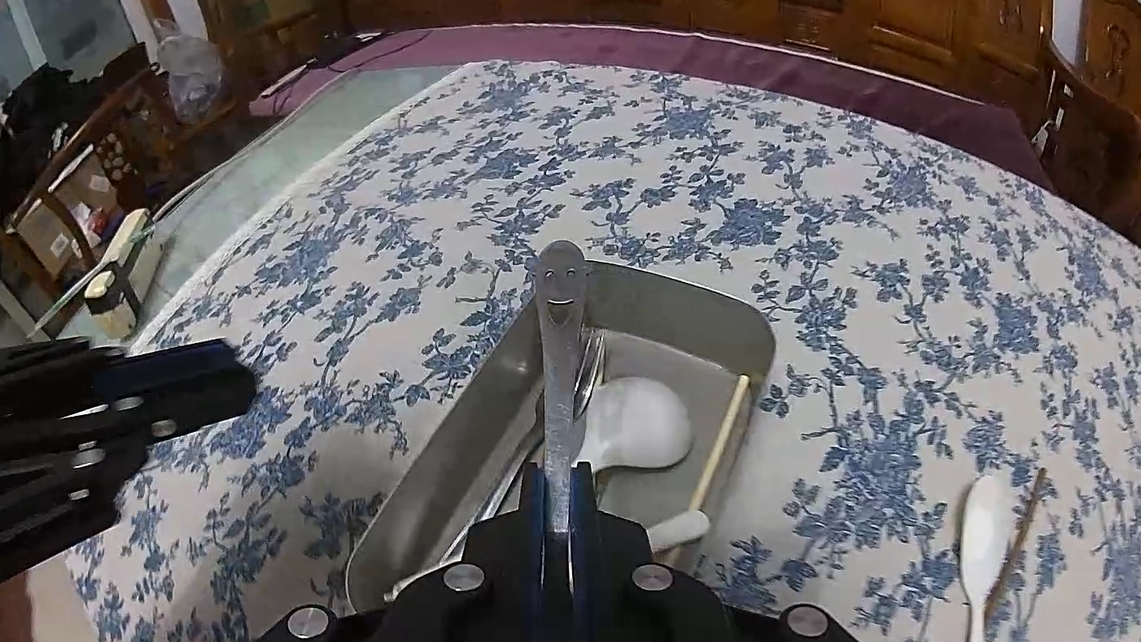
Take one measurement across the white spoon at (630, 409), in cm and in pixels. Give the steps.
Physical size: about 4.5 cm
Edge pixels: (628, 378), (634, 467)
Apparent size = sqrt((634 - 628)^2 + (467 - 378)^2) = 89 px
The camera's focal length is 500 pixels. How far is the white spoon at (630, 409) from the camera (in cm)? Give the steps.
Depth = focal length * physical size / apparent size = 500 * 4.5 / 89 = 25.3 cm
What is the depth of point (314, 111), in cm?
67.2
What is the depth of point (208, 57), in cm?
118.9
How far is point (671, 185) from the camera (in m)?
0.39
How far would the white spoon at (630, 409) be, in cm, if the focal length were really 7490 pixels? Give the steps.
Depth = focal length * physical size / apparent size = 7490 * 4.5 / 89 = 378.7 cm
